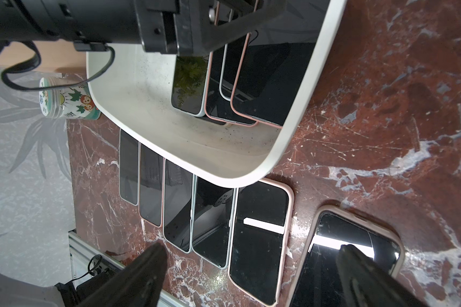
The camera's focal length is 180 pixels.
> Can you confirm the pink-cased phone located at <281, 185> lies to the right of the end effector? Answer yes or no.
Yes.
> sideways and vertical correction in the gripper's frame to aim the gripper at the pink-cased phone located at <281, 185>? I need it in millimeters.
Go 34 mm to the right and 45 mm down.
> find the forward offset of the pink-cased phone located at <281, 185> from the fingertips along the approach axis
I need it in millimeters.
About 109 mm, forward only.
